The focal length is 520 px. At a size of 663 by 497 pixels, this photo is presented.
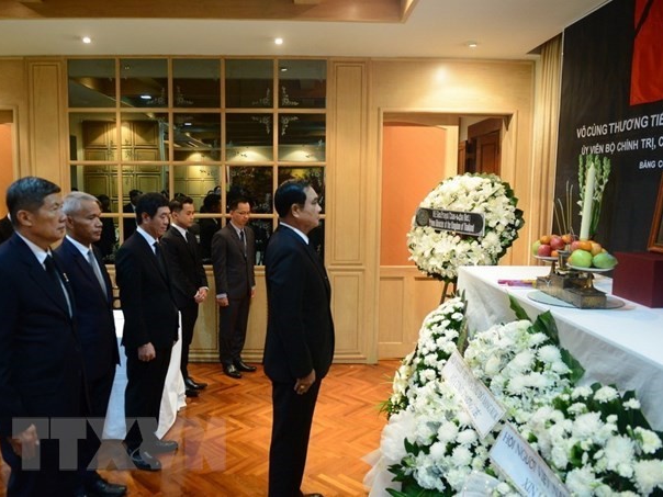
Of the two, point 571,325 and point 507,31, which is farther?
point 507,31

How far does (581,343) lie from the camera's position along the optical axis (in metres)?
1.28

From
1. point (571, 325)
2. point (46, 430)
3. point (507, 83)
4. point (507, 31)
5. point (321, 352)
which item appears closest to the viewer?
point (571, 325)

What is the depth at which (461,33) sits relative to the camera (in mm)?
3770

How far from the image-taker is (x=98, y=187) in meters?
4.82

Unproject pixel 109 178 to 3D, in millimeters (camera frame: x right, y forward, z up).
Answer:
(-2027, 4811, 641)

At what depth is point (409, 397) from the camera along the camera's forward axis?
1.96 m

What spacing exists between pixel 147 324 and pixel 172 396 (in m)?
0.85

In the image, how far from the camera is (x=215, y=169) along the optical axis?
4771 millimetres

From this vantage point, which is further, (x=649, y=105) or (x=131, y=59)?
(x=131, y=59)

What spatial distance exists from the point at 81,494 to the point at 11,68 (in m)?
3.83

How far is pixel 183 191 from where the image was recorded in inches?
189

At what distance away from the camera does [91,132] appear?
477cm

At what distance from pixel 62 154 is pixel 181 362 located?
227cm

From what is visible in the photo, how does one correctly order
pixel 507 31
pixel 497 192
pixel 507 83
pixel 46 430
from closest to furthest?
pixel 46 430 → pixel 497 192 → pixel 507 31 → pixel 507 83

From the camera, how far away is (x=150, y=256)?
2817 millimetres

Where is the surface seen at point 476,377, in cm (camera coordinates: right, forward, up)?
(42, 150, -37)

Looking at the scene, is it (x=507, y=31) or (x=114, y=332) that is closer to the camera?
(x=114, y=332)

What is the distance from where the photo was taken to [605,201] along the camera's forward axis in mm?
2674

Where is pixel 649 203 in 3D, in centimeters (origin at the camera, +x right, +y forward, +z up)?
(149, 244, 21)

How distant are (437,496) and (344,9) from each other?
3.21 meters

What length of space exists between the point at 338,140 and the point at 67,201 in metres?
2.66

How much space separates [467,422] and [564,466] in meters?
0.42
